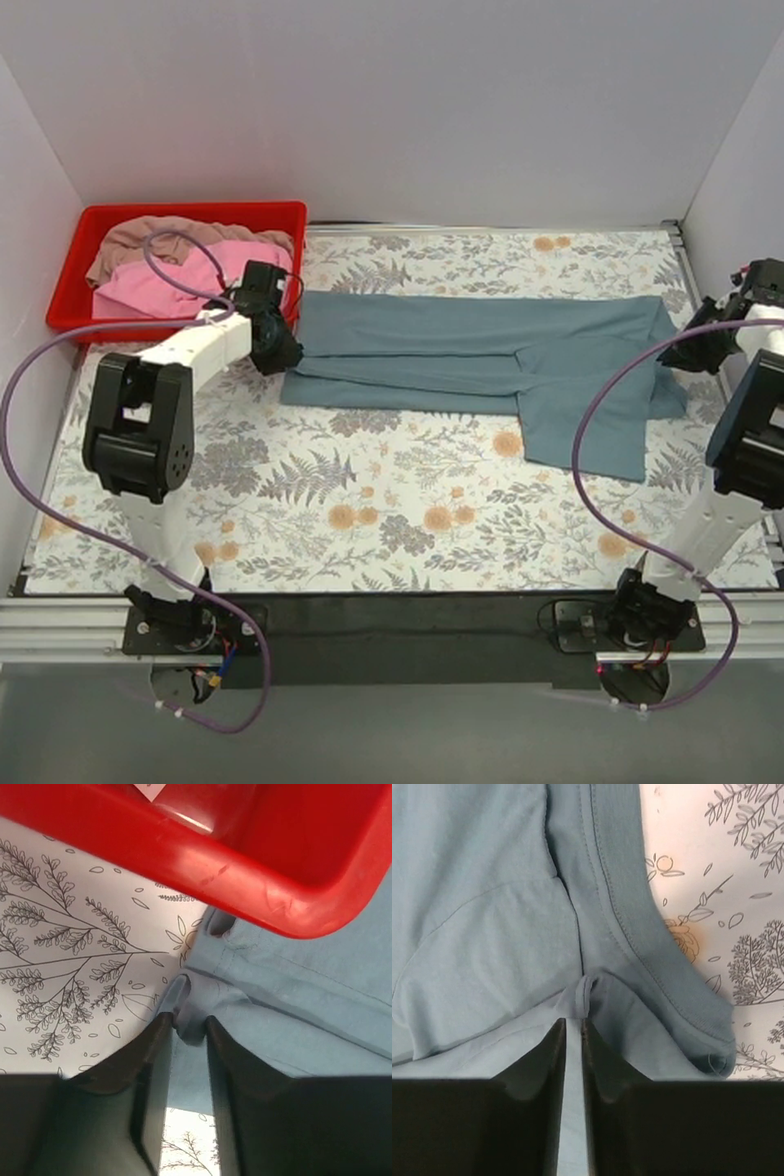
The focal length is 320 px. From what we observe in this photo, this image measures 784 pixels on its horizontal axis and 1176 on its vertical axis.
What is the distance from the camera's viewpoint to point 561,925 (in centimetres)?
19.3

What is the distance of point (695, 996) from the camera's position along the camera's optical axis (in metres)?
0.18

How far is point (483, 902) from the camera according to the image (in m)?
0.21

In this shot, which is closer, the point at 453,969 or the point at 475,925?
the point at 475,925

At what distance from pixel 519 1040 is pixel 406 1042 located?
0.16 m

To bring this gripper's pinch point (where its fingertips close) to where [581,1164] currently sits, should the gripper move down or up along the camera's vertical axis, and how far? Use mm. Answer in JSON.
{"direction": "down", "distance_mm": 143}

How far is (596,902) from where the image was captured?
0.18m

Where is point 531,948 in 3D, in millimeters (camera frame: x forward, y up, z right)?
(209, 21, -37)

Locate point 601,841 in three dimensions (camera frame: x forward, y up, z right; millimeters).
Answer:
(165, 71, 7)

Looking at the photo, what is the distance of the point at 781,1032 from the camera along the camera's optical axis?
17.1 centimetres

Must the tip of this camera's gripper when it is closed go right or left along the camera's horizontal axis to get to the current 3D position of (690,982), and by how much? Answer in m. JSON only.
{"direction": "right", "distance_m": 0.062}

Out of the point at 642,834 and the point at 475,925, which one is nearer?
the point at 642,834

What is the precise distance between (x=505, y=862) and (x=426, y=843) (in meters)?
0.06

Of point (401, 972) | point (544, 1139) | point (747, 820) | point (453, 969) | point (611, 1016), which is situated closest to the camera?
point (544, 1139)

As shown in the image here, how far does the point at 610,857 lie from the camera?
0.17 meters

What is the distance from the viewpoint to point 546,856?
179 mm

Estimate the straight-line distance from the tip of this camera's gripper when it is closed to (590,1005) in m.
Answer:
0.04

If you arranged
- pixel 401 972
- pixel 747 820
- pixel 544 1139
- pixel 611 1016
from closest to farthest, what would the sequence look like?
pixel 544 1139 < pixel 747 820 < pixel 611 1016 < pixel 401 972

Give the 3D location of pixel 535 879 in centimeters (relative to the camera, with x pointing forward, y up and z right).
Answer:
(18.8, 5.9, -3.1)

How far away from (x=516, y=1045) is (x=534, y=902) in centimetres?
10.6

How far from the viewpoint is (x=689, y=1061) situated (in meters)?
0.18

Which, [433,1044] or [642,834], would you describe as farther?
[433,1044]

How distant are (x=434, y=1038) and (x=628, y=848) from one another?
23.8 centimetres

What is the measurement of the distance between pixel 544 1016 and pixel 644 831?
12.6 centimetres

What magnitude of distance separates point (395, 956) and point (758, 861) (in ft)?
0.90

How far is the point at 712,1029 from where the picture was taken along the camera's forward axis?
0.17 metres

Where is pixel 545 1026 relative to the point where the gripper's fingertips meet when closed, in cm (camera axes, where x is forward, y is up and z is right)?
(6.8, -1.1, -2.2)
